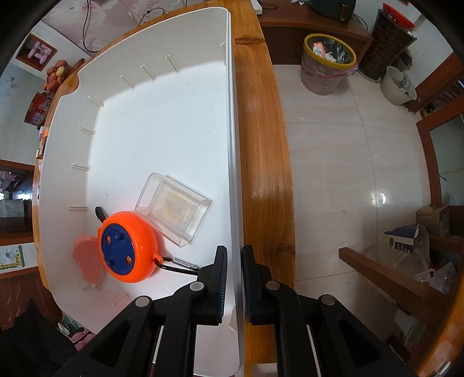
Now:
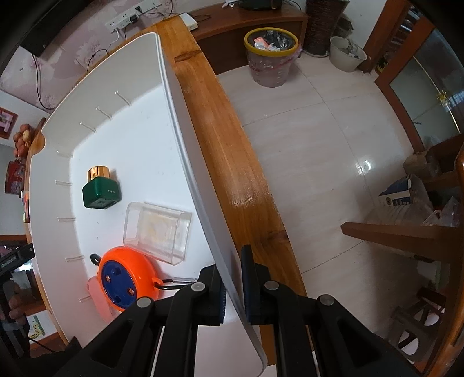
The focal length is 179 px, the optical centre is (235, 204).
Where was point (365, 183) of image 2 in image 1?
[376, 216]
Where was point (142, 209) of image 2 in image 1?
[163, 182]
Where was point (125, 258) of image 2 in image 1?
[132, 226]
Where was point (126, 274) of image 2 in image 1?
[128, 242]
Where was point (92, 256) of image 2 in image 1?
[97, 208]
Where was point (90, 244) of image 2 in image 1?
[99, 198]
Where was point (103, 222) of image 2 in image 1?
[118, 182]
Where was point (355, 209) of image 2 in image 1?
[358, 238]
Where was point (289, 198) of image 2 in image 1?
[300, 206]
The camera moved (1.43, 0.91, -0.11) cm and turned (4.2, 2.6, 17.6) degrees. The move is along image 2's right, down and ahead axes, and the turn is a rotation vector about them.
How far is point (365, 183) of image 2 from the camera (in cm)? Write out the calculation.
Same point in image 1: (376, 216)
Lens distortion: too large to triangulate
Estimated depth ≈ 76.2 cm
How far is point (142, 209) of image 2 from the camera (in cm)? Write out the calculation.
Same point in image 1: (163, 182)
Lens distortion: too large to triangulate
Estimated depth ≈ 17.3 cm
